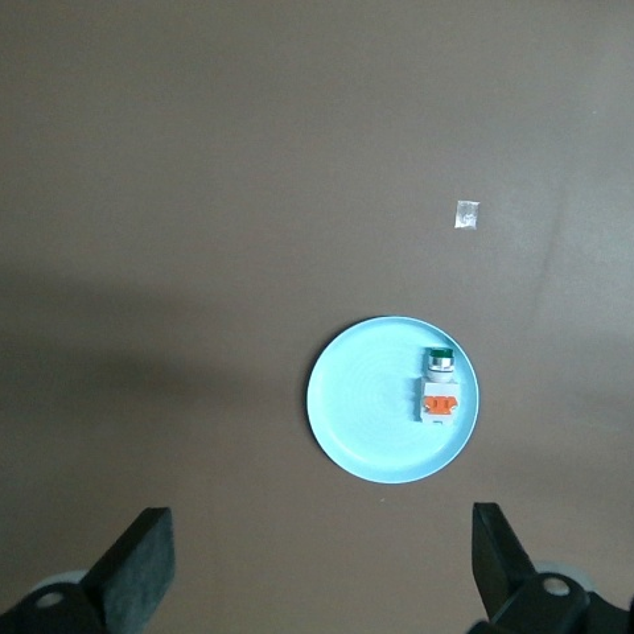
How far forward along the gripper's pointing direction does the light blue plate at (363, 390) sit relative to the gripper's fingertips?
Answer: 395 mm
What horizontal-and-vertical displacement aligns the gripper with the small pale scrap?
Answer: 124 mm to the right, then 149 mm up
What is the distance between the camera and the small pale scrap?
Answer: 541 mm
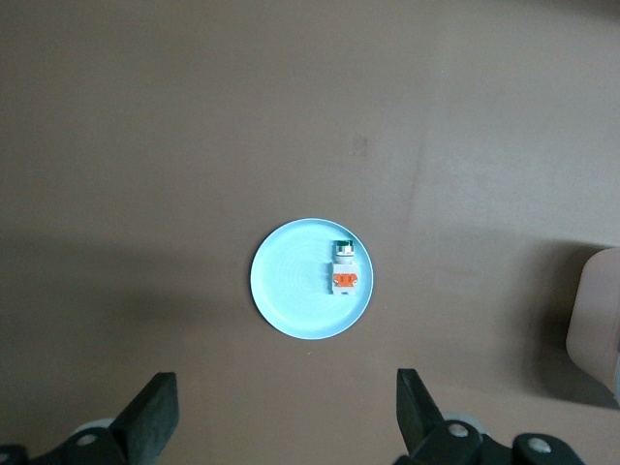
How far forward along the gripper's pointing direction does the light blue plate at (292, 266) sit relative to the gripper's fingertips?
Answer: 412 mm
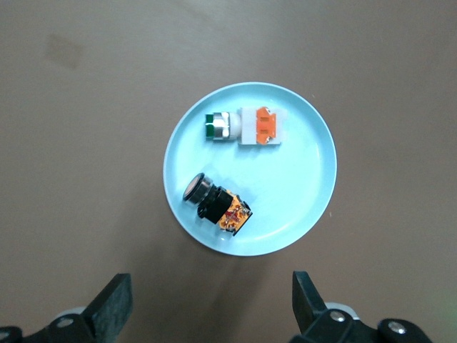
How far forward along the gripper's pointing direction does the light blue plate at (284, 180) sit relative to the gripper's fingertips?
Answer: 150 mm
